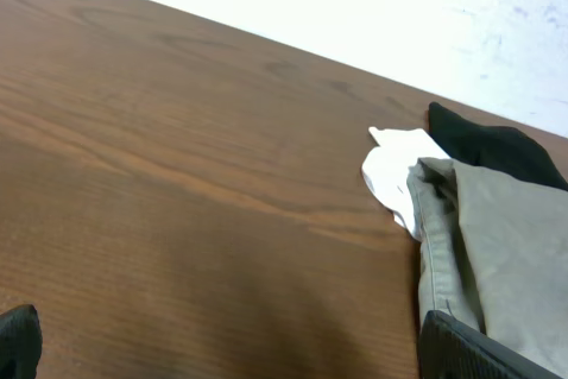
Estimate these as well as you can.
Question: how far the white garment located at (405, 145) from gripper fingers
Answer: roughly 14.7in

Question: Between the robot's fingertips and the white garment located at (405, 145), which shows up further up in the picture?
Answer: the white garment located at (405, 145)

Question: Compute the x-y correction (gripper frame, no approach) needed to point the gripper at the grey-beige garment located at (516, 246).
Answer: 7.4in to the right / 2.4in down

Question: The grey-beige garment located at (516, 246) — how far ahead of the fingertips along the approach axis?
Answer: roughly 5.7in

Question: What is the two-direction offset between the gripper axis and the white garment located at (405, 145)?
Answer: 7.2in to the right / 1.8in down

